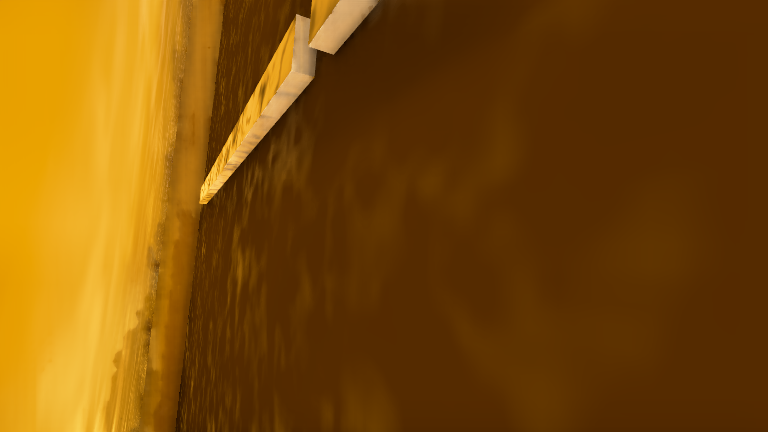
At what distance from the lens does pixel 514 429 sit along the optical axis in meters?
0.103

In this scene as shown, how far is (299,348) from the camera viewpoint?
0.264 meters

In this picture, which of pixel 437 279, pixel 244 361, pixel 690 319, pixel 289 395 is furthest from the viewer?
pixel 244 361

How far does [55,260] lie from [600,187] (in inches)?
4.17

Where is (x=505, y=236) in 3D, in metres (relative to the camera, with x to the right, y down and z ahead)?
(0.035, 0.006, 0.114)

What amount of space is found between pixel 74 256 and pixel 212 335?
0.679 meters

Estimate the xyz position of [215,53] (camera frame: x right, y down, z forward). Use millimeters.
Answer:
(-594, -572, 1397)

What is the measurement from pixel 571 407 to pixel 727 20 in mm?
83

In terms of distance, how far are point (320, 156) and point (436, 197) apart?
0.143 metres

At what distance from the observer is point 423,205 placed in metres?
0.152

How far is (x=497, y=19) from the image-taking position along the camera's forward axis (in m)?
0.127

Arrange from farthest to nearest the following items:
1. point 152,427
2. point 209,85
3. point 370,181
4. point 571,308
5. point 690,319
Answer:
point 209,85
point 152,427
point 370,181
point 571,308
point 690,319

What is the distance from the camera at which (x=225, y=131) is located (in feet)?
2.871

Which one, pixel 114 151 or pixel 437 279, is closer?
pixel 114 151

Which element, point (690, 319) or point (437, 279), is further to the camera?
point (437, 279)

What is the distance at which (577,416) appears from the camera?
0.291 ft

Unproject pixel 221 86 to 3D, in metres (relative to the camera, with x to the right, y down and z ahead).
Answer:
(-0.460, -0.366, 1.122)

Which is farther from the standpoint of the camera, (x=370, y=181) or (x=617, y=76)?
(x=370, y=181)

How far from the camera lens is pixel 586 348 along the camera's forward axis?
8.9 centimetres

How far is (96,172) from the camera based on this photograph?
8.8 cm

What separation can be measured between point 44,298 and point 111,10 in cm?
6.0

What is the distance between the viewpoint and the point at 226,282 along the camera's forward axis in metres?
0.602

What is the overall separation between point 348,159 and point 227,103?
2.601ft
